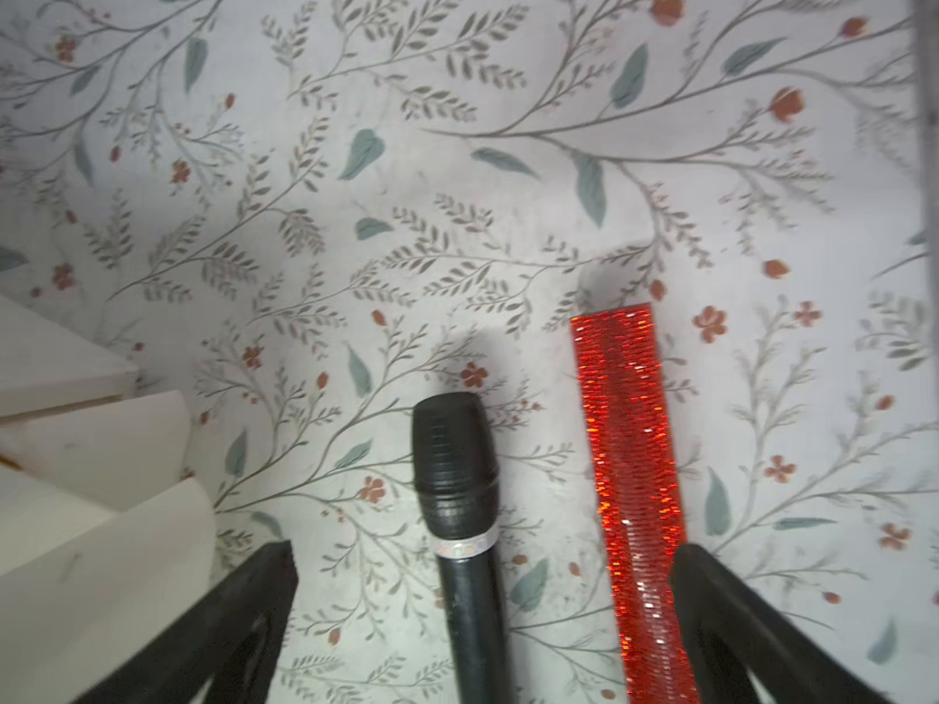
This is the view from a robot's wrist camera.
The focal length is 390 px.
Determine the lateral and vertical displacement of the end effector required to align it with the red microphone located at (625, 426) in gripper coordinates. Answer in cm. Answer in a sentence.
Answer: It's 6.6 centimeters to the right and 2.8 centimeters down in the gripper's frame.
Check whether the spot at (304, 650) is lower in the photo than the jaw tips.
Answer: Yep.
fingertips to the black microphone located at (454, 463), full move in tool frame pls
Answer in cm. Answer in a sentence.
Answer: Go 1.5 centimeters to the left, 4.3 centimeters down and 8.2 centimeters forward.
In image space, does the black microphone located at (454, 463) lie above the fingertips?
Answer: Yep.
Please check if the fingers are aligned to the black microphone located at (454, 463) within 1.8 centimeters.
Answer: nope
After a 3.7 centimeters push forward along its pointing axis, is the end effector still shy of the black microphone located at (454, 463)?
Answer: yep
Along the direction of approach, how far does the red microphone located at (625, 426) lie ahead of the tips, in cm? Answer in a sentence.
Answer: In the pointing direction, the distance still to close between the jaws and the red microphone located at (625, 426) is 8.9 centimeters.
